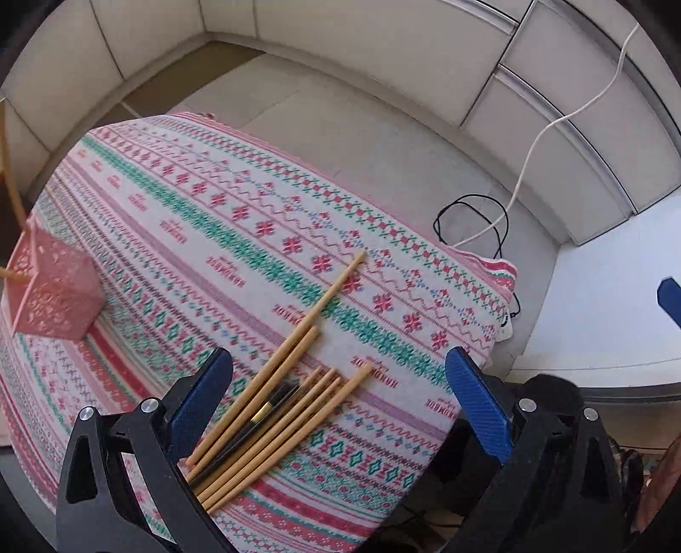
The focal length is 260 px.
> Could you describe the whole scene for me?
A table is covered with a white cloth patterned in red, green and purple, with thin wooden sticks and a dark pen-like item lying together on it and a pink container at the left. Behind it are light-coloured cabinets and a pale floor, with a white cable and a black cable near the far end of the table. An open gripper with blue pads reaches in from the bottom of the view.
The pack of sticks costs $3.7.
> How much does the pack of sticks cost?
$3.7
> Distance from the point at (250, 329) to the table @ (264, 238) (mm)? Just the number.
74
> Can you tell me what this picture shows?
A gripper with blue pads reaches over a table covered with a patterned cloth, where several wooden sticks and a dark pen-like item lie near a pink container.
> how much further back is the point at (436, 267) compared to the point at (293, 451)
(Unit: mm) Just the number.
48
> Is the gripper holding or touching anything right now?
Nothing appears to be held; its jaws are open.
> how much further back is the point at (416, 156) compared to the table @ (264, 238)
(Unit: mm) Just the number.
367
